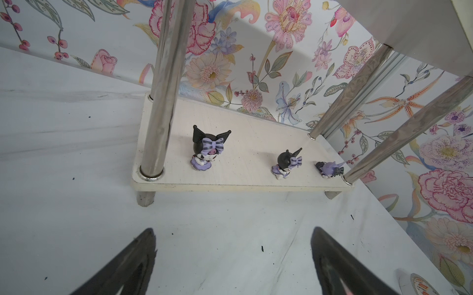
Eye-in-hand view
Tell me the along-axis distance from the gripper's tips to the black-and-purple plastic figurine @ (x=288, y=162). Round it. around 7 inches
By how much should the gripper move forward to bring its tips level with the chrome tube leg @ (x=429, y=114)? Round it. around 9 inches
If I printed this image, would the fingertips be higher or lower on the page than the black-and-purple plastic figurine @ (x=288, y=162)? lower
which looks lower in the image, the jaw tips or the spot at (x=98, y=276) the spot at (x=98, y=276)
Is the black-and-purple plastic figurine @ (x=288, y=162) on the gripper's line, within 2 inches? no
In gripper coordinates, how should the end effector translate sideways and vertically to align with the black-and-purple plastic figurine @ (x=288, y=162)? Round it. right by 4 inches / down by 3 inches
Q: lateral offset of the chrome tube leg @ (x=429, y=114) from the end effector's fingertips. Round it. right by 15 inches
